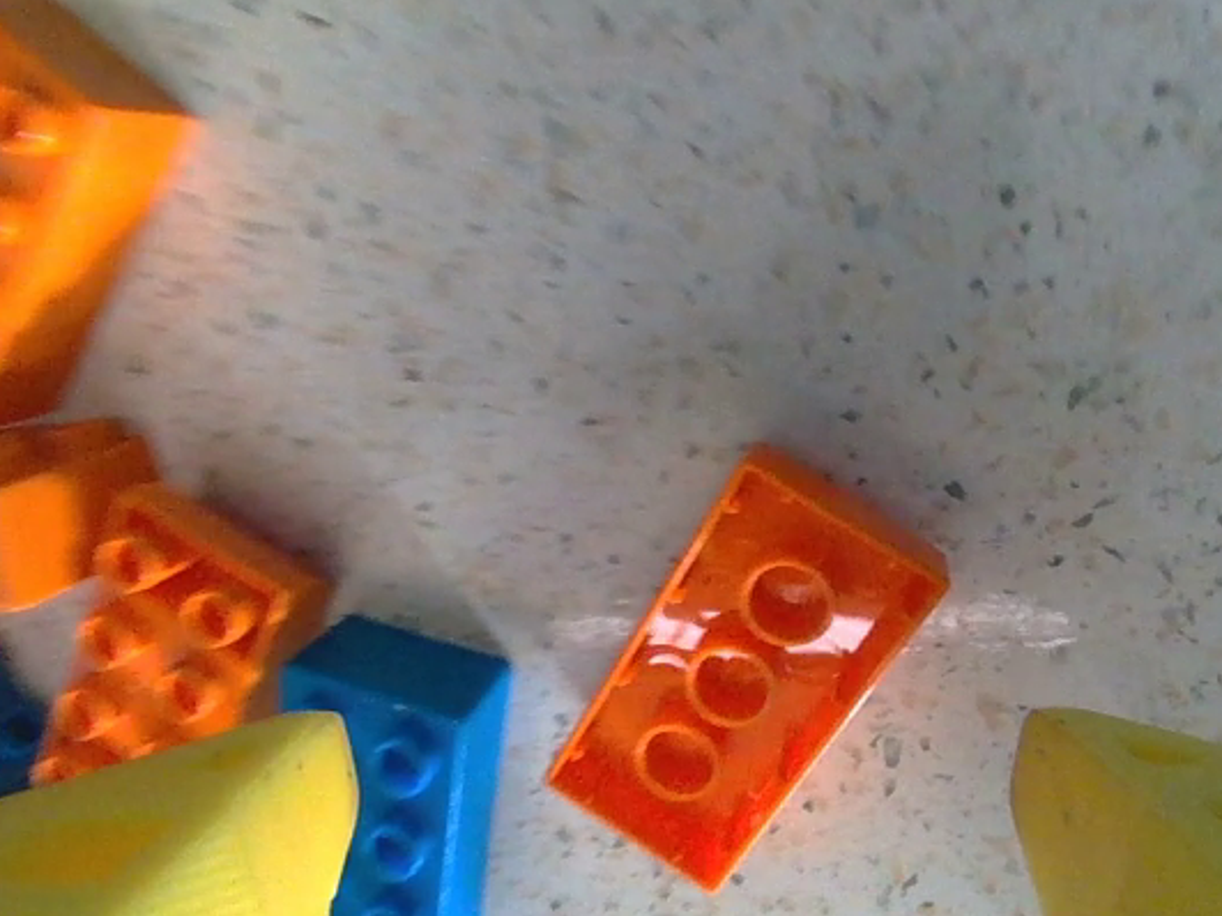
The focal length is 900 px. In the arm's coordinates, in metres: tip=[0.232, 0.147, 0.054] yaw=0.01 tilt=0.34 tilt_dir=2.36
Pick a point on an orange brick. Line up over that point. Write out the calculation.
Orange brick: at (749, 668)
Spot straight below the gripper: (741, 616)
Gap right in the image: about 0.001 m
Gap up in the image: about -0.010 m
Image right, in the arm's axes = (cos(yaw), sin(yaw)) = (cos(0.01), sin(0.01)) = (1.000, 0.010)
Image up, in the arm's axes = (-sin(yaw), cos(yaw)) = (-0.010, 1.000)
Move = gap right * image right + gap up * image up = 0.001 * (1.000, 0.010) + (-0.010) * (-0.010, 1.000) = (0.001, -0.010) m
Goal = tip + move = (0.232, 0.147) + (0.001, -0.010) = (0.233, 0.137) m
Distance to move = sqrt(0.001^2 + (-0.010)^2) = 0.010 m
Lined up already (within 0.02 m)? 0.010 < 0.02, so yes
